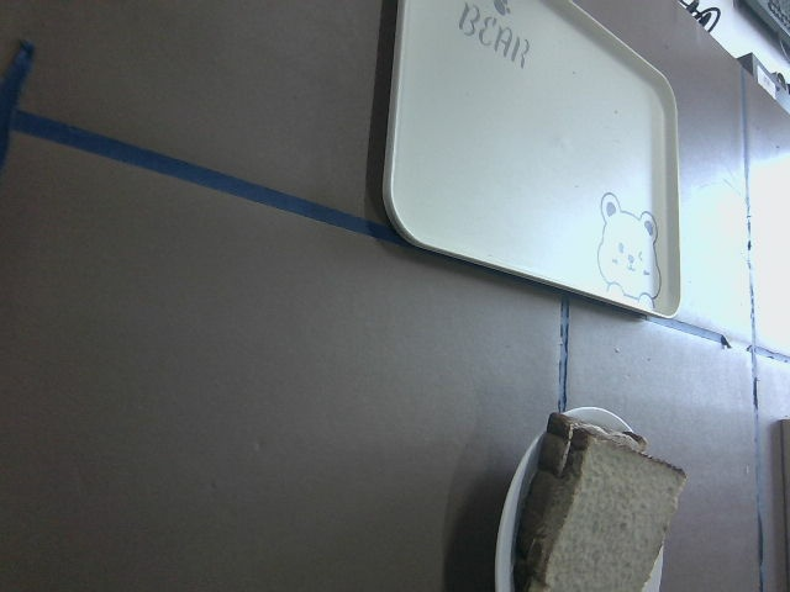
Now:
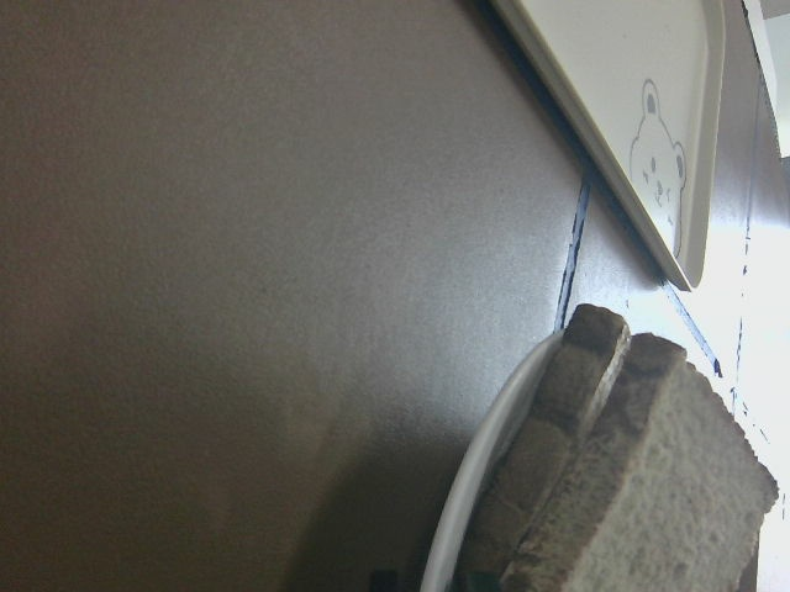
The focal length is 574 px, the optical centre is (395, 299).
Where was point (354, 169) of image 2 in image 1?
[433, 388]
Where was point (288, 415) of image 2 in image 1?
[431, 498]
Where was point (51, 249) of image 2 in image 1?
[349, 477]
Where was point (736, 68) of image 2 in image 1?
[704, 95]
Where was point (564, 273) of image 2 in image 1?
[559, 363]
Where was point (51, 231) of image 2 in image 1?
[348, 472]
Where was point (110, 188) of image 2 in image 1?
[358, 449]
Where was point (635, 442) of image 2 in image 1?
[577, 480]
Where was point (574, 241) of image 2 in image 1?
[563, 340]
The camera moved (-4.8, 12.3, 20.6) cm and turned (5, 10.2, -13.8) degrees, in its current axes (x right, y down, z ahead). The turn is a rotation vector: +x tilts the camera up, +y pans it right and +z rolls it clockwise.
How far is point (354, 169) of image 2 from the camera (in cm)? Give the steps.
Match in image 1: (433, 388)
Lens distortion: small
With the camera's turn undone = (433, 388) rotated by (-5, -10.2, 13.8) degrees = (302, 435)
Shift in y = 435 − 169 = 266 px
Pixels from centre = 435 − 299 = 136 px
Depth = (focal length × move down − pixels from centre × move ahead) / shift = (574 × 12.3 − 136 × 20.6) / 266 = (7060.2 − 2801.6) / 266 = 4258.6 / 266 = 16.0 cm
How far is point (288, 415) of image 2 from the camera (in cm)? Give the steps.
Match in image 1: (431, 498)
Lens distortion: small
With the camera's turn undone = (431, 498) rotated by (-5, -10.2, 13.8) degrees = (272, 549)
Shift in y = 549 − 415 = 134 px
Pixels from centre = 549 − 299 = 250 px
Depth = (focal length × move down − pixels from centre × move ahead) / shift = (574 × 12.3 − 250 × 20.6) / 134 = (7060.2 − 5150) / 134 = 1910.2 / 134 = 14.3 cm
